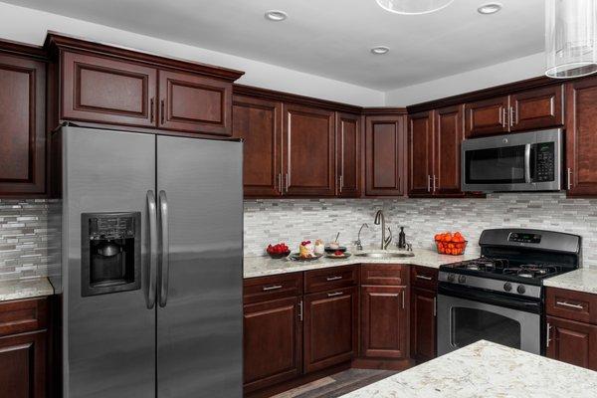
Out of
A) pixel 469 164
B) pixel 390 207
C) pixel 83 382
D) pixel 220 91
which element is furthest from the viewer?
pixel 390 207

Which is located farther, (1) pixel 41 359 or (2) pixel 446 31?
(2) pixel 446 31

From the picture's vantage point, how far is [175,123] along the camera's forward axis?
2580mm

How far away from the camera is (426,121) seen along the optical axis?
3705 millimetres

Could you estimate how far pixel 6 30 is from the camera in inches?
100

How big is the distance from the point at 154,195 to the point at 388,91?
3069mm

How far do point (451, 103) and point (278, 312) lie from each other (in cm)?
219

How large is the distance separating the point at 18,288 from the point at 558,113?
11.5ft

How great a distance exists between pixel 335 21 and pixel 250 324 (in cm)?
209

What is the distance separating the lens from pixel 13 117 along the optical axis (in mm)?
2340

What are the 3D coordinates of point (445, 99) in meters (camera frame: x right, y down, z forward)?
(1.23, -0.83, 3.53)

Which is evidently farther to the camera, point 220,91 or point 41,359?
point 220,91

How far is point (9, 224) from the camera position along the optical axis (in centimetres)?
256

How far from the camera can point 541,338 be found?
2.61 m

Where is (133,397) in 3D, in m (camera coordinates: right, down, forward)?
(-0.88, 1.06, 2.25)

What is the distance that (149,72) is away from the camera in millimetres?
2479

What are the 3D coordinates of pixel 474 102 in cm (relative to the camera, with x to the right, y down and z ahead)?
(140, -77, 337)

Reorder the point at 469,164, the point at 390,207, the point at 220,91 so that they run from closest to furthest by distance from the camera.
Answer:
the point at 220,91 → the point at 469,164 → the point at 390,207

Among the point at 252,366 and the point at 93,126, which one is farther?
the point at 252,366

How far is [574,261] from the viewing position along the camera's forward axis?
9.96ft

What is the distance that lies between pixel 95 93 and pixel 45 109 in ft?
1.23

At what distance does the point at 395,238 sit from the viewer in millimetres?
4430

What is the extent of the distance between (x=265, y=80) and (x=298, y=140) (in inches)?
25.5
